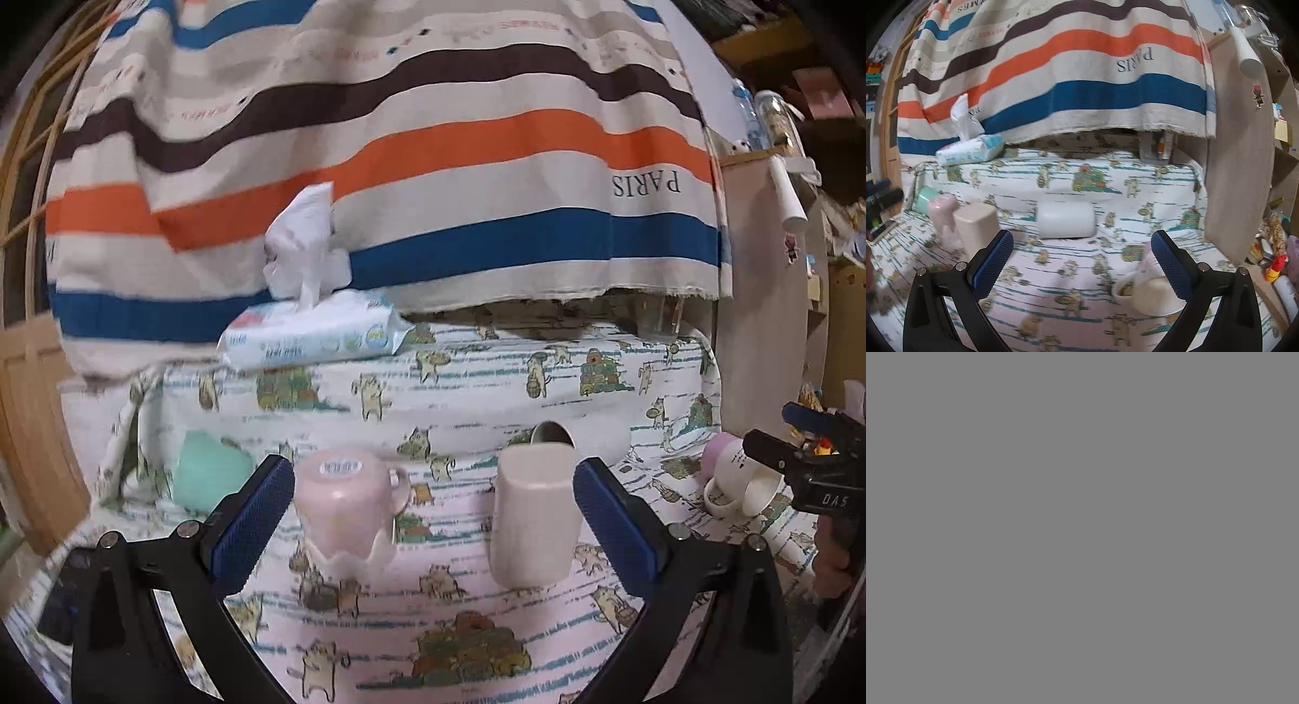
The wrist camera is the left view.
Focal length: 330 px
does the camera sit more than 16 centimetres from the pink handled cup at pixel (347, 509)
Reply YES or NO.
YES
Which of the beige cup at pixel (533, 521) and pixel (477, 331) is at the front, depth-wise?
beige cup at pixel (533, 521)
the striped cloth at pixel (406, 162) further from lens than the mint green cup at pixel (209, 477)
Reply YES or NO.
YES
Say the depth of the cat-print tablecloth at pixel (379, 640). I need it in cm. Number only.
17
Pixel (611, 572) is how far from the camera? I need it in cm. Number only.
21
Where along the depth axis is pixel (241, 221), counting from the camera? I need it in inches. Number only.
13
